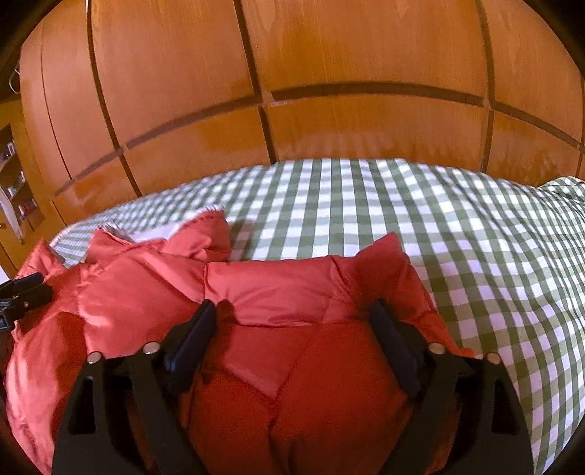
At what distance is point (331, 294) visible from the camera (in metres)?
0.124

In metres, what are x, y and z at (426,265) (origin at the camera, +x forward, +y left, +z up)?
(0.203, -0.137, -0.019)

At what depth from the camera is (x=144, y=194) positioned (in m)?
0.501

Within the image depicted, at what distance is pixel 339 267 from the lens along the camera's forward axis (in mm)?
131

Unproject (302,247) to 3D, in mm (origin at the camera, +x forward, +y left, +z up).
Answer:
(257, -10, 0)

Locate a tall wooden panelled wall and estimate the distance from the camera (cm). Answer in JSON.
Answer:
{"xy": [329, 91], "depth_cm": 31.8}

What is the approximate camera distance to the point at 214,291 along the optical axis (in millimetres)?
140

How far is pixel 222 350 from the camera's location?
0.107 m

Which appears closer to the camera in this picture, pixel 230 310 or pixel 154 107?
pixel 230 310

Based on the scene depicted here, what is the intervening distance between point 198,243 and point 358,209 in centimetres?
20.3

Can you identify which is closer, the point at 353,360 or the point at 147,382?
the point at 147,382

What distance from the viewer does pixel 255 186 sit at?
375mm

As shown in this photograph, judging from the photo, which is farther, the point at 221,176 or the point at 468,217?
the point at 221,176

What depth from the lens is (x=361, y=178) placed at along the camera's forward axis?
0.338 m

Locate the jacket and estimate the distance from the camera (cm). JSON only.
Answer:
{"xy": [293, 292], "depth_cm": 12.7}

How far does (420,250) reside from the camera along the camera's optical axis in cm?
21.9

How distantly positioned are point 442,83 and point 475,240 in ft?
0.934

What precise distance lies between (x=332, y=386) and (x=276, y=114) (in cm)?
41.5

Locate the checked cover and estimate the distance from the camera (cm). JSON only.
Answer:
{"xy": [475, 237], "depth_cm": 20.9}

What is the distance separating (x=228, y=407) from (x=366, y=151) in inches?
16.71
